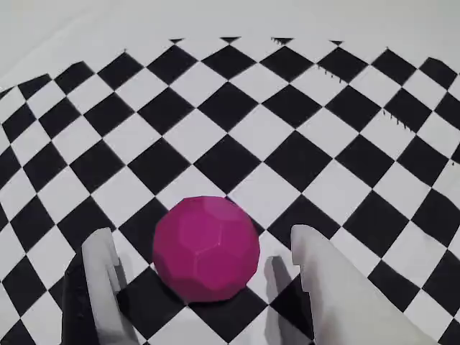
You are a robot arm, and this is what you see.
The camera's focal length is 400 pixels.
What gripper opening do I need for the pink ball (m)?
0.033 meters.

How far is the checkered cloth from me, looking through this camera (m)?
0.165 meters.

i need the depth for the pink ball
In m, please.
0.107 meters.

